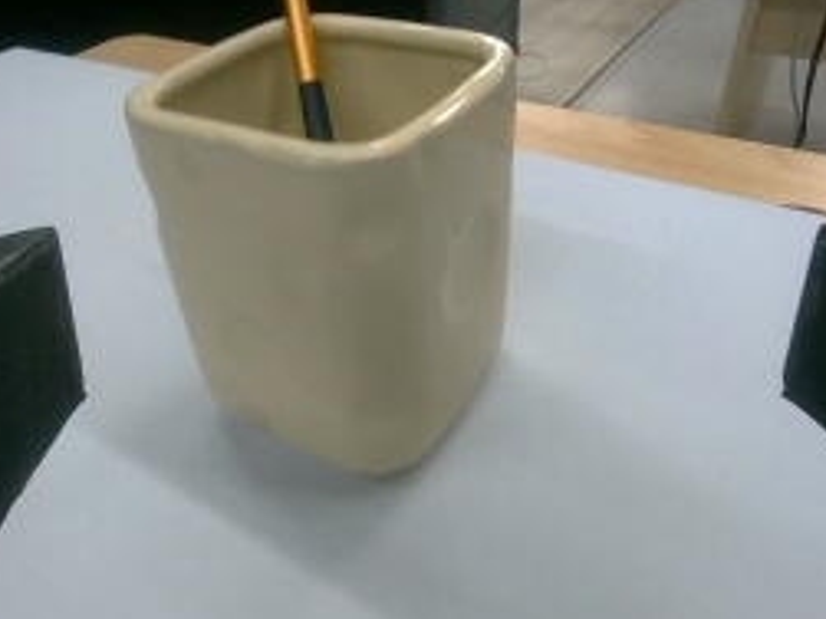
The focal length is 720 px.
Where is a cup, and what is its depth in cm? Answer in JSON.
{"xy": [343, 255], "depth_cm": 15.7}
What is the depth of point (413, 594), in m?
0.183
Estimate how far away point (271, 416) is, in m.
0.211
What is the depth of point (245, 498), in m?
0.210
